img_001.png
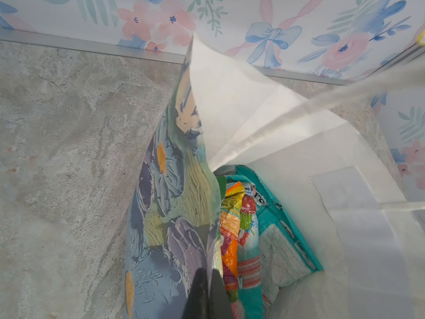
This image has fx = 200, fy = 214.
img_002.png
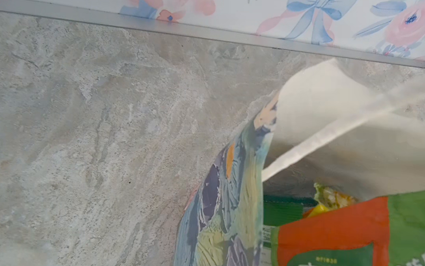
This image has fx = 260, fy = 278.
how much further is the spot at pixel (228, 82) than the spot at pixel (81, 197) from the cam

12.6 cm

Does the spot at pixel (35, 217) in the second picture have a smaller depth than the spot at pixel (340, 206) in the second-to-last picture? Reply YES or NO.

NO

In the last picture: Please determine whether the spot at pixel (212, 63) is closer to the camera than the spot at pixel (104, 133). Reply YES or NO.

NO

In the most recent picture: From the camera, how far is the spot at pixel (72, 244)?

29.7 cm

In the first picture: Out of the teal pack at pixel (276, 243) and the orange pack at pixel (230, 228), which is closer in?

the orange pack

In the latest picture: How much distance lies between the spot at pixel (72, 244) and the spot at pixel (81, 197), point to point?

4.8 cm

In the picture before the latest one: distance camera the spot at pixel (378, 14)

50.4 cm

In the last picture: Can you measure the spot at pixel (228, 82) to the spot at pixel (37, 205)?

29.2 cm

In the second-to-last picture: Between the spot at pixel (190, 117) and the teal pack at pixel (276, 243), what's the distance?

18.5 cm

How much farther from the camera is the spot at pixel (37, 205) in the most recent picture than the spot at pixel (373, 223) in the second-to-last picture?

11.0 cm

